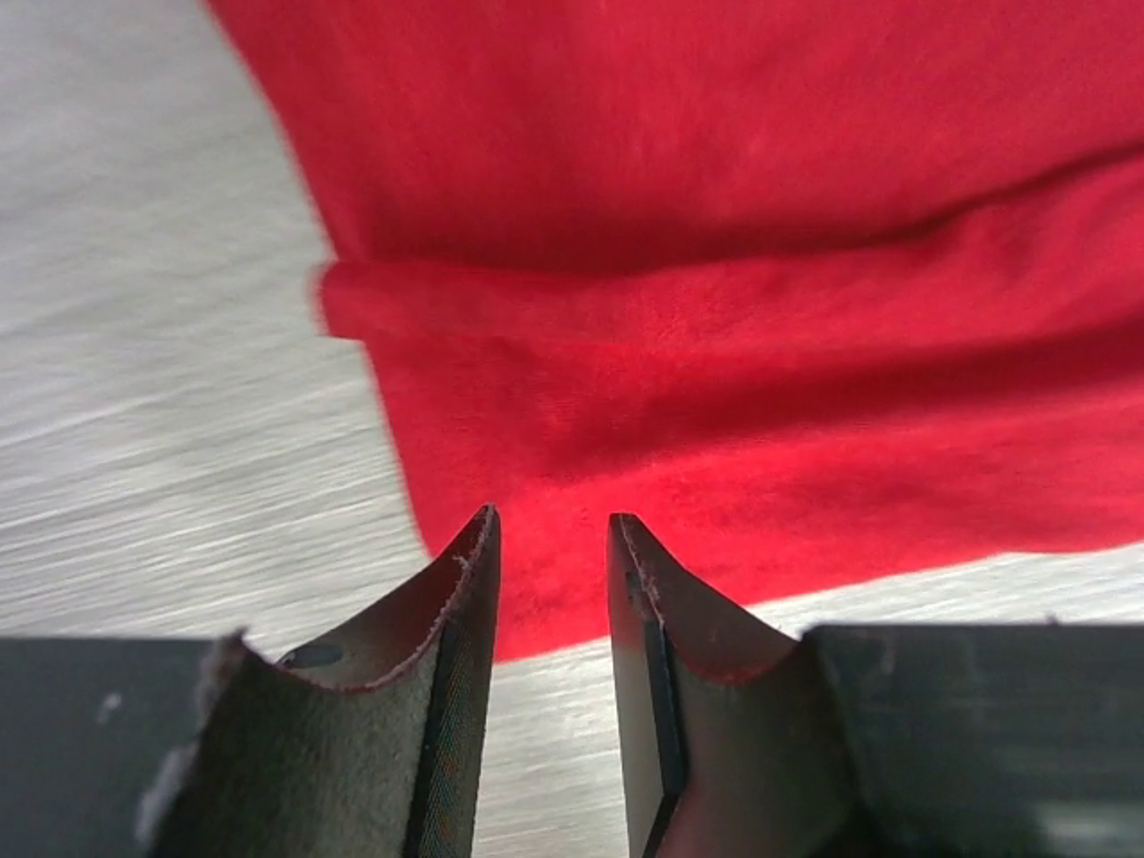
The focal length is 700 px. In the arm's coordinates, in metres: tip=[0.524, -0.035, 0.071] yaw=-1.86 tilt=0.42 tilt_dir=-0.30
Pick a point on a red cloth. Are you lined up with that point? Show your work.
Red cloth: at (773, 277)
Spot straight below the gripper: (558, 427)
Offset right in the picture ≈ 0.050 m
Offset up in the picture ≈ 0.042 m
Picture right, in the arm's axes = (cos(yaw), sin(yaw)) = (cos(-1.86), sin(-1.86)) = (-0.285, -0.958)
Picture up, in the arm's axes = (-sin(yaw), cos(yaw)) = (0.958, -0.285)
Move = offset right * picture right + offset up * picture up = 0.050 * (-0.285, -0.958) + 0.042 * (0.958, -0.285) = (0.026, -0.060) m
Target = tip + move = (0.524, -0.035) + (0.026, -0.060) = (0.550, -0.095) m
Length of the move = sqrt(0.026^2 + (-0.060)^2) = 0.065 m
Lined up (within 0.02 m)? 0.065 >= 0.02, so no
